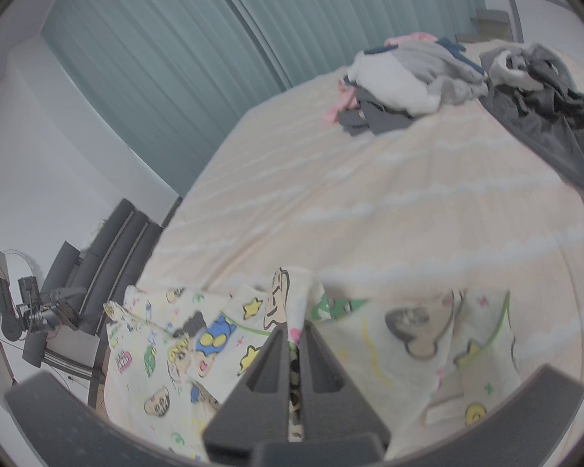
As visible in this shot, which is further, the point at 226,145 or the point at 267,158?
the point at 226,145

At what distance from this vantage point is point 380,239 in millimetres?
161

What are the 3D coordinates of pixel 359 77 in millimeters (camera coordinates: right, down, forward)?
(121, -277, 247)

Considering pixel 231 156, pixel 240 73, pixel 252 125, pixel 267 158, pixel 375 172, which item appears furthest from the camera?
pixel 240 73

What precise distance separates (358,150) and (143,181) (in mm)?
2096

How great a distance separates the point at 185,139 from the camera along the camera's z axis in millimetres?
1398

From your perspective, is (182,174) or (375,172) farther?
(182,174)

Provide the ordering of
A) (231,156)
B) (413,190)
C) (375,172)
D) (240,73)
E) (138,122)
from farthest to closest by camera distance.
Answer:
1. (138,122)
2. (240,73)
3. (231,156)
4. (375,172)
5. (413,190)

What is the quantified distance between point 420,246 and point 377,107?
0.813 ft

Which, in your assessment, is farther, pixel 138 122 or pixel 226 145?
pixel 138 122

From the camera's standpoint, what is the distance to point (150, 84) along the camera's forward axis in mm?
938

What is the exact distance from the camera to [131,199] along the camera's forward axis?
1.381 metres

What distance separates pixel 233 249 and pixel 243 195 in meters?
0.129

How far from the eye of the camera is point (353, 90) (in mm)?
304

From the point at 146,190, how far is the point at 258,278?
2.038 m

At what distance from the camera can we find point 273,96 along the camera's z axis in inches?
43.89

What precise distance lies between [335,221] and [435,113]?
10.70 inches

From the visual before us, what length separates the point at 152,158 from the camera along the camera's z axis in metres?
1.489

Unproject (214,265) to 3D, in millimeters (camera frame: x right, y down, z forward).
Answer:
(-112, 47, 250)

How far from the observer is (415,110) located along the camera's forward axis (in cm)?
21.8

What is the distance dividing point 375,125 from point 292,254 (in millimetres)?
247

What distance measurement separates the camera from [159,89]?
988mm

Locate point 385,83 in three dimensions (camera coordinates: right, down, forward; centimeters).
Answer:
(15.0, -23.7, 21.5)
